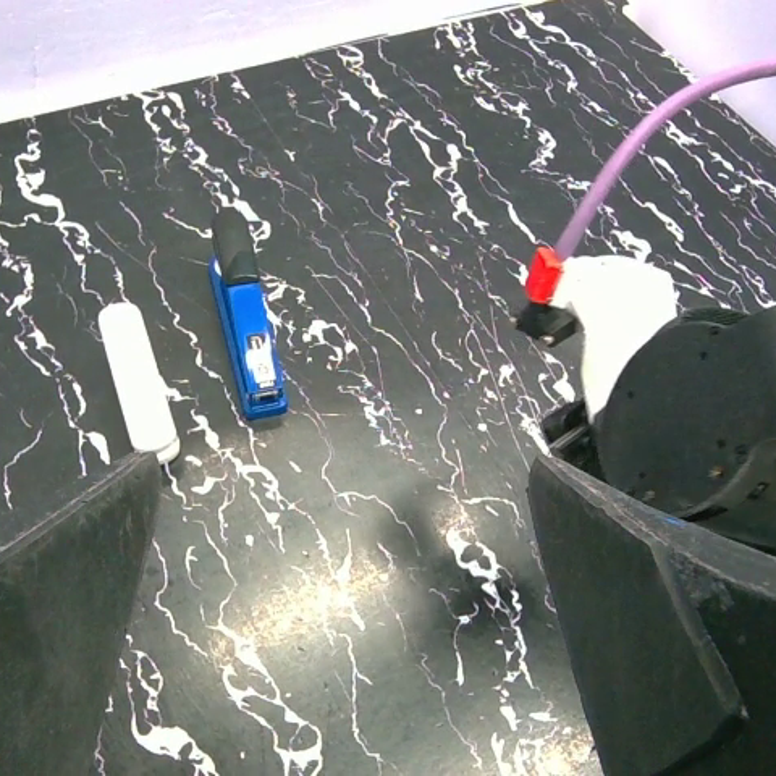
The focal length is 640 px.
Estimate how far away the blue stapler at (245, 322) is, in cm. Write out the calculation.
Actual size ≈ 15.8 cm
Edges: (220, 211), (267, 416)
Size in pixels = √((267 - 220)² + (416 - 211)²) = 210 px
Depth = focal length × actual size / size in pixels = 640 × 15.8 / 210 = 48.2 cm
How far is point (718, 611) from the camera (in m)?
0.075
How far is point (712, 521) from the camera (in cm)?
17.1
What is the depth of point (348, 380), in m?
0.480
